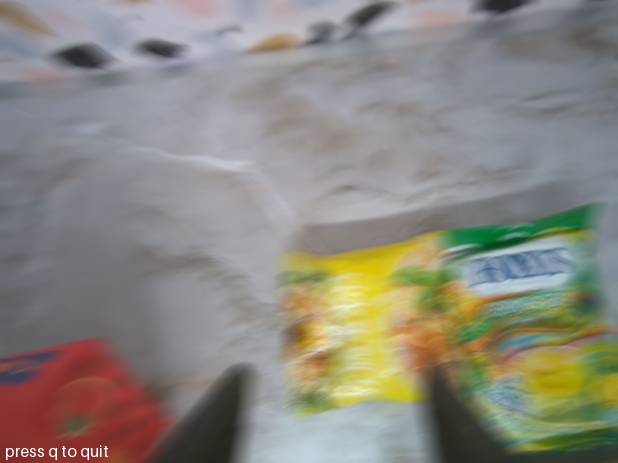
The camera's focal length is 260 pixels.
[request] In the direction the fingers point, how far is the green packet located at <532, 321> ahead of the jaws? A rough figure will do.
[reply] roughly 9 cm
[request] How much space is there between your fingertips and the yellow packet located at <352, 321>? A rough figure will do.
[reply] roughly 11 cm
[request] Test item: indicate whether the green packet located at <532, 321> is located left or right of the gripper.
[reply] right
